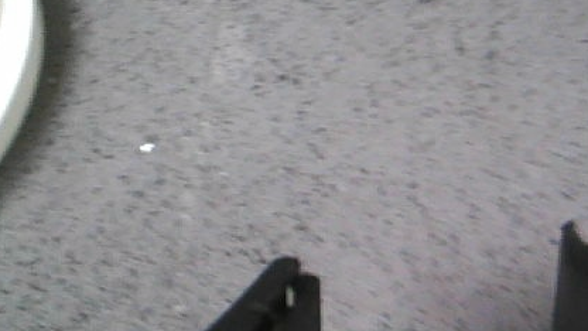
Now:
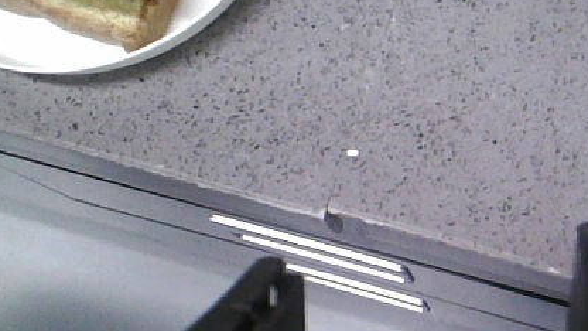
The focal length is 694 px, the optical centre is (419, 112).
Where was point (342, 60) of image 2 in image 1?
[150, 189]
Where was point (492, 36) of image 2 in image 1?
[325, 113]
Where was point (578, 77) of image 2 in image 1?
[436, 136]
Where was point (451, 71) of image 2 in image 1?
[284, 168]
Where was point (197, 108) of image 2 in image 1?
out of view
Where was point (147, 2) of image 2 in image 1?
out of view
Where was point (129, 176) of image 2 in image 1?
out of view
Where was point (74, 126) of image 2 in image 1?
out of view
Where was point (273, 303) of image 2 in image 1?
on the gripper
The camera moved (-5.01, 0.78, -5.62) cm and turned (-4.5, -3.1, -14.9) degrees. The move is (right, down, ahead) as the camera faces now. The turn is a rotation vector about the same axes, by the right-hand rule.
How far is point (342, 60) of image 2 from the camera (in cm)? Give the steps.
In image 1: (150, 189)
Lens distortion: small
Without the rotation = (150, 189) rotated by (4.5, 3.1, 14.9) degrees = (189, 69)
Parallax in x = 189 − 342 = -153 px
Pixels from centre = 189 − 419 = -230 px
Depth = (focal length × move right − pixels from centre × move ahead) / parallax = (694 × (-5.01) − (-230) × (-5.62)) / (-153) = (-3476.94 − 1292.6) / (-153) = -4769.54 / (-153) = 31.2 cm
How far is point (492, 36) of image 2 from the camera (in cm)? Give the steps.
In image 1: (325, 113)
Lens distortion: small
Without the rotation = (325, 113) rotated by (4.5, 3.1, 14.9) degrees = (372, 40)
Parallax in x = 372 − 492 = -120 px
Pixels from centre = 372 − 419 = -47 px
Depth = (focal length × move right − pixels from centre × move ahead) / parallax = (694 × (-5.01) − (-47) × (-5.62)) / (-120) = (-3476.94 − 264.14) / (-120) = -3741.08 / (-120) = 31.2 cm
